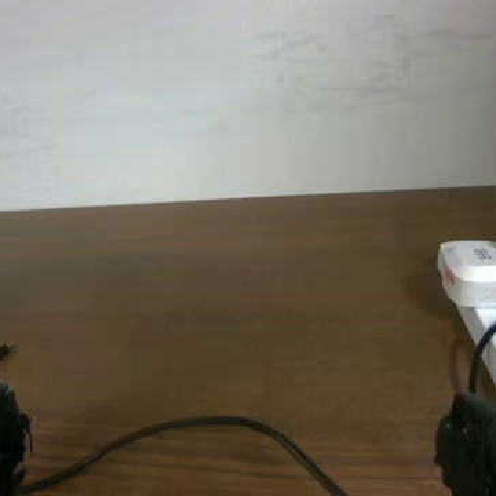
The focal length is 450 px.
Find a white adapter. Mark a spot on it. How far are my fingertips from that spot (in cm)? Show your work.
Where the fingertips would meet: pixel (234, 410), depth ≈ 9.5 cm
White adapter: pixel (492, 277), depth ≈ 32.8 cm
Forward = object depth - fingertip depth = 32.8 - 9.5 = 23.3 cm
Right of the fingertips ≈ 18.9 cm
Down from the fingertips ≈ -1.2 cm
Total distance = √(forward² + right² + down²) = √(23.3² + 18.9² + (-1.2)²) = 30.0 cm
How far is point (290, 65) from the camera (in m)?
0.546
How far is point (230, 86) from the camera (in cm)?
56.4
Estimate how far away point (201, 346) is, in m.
0.370
